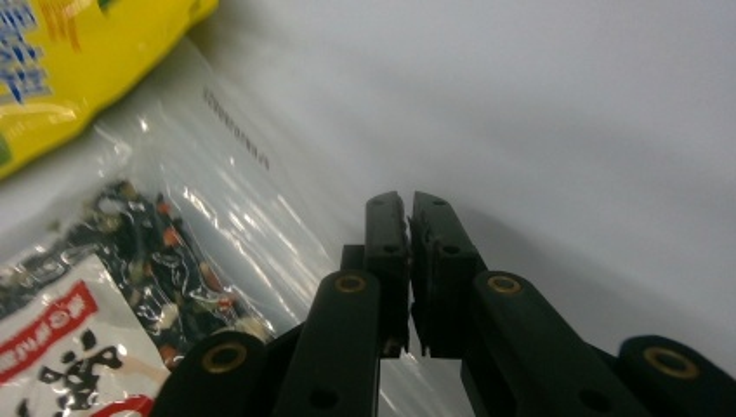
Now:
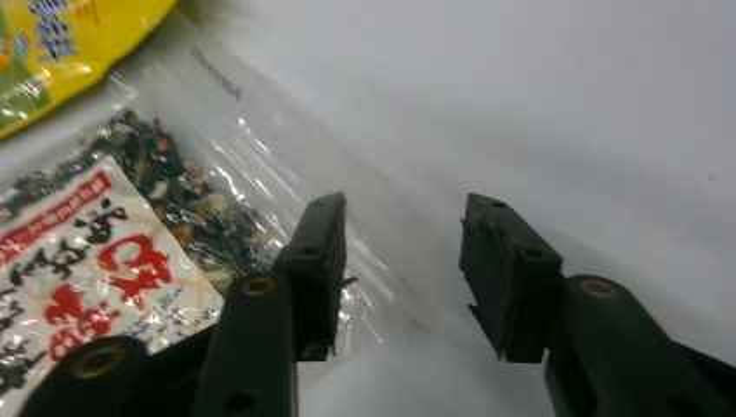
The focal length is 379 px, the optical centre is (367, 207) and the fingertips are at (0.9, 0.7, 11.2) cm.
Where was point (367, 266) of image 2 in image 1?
out of view
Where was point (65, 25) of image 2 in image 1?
[32, 50]
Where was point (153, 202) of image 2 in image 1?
[158, 337]
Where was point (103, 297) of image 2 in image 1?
out of view
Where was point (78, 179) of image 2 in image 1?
[49, 294]
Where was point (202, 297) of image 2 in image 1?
out of view
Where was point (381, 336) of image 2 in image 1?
out of view
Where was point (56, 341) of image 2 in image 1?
out of view
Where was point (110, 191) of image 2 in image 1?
[95, 318]
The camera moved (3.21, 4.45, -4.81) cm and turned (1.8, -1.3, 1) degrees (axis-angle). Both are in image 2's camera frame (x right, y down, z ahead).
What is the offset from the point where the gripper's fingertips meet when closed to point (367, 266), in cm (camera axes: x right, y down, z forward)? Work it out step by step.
Match in image 1: out of view, so can't triangulate
Depth by eye: about 15.4 cm
Right of the camera = (x - centre x) * depth / focal length = (367 - 367) * 15.4 / 379 = 0.0 cm
Down from the camera = (y - centre y) * depth / focal length = (266 - 207) * 15.4 / 379 = 2.4 cm
Offset = (right, down, depth) - fingertips = (0.0, 2.4, 15.4) - (0.9, 0.7, 11.2) = (-0.9, 1.7, 4.2) cm
Between the fingers? no
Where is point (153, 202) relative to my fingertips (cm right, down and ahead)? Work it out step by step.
Match in image 1: (158, 337)
Lens distortion: small
Without the rotation = (158, 337) rotated by (-1.8, 1.3, -1) degrees = (169, 352)
Shift in y = 352 - 202 = 150 px
Pixels from centre = 352 - 207 = 145 px
Depth = (focal length * move down - pixels from centre * move ahead) / shift = (379 * 4.45 - 145 * (-4.81)) / 150 = (1686.55 - (-697.45)) / 150 = 2384 / 150 = 15.9 cm
Right of the camera = (x - centre x) * depth / focal length = (153 - 367) * 15.9 / 379 = -9.0 cm
Down from the camera = (y - centre y) * depth / focal length = (202 - 207) * 15.9 / 379 = -0.2 cm
Offset = (right, down, depth) - fingertips = (-9.0, -0.2, 15.9) - (0.9, 0.7, 11.2) = (-9.9, -0.9, 4.7) cm
Between the fingers? no
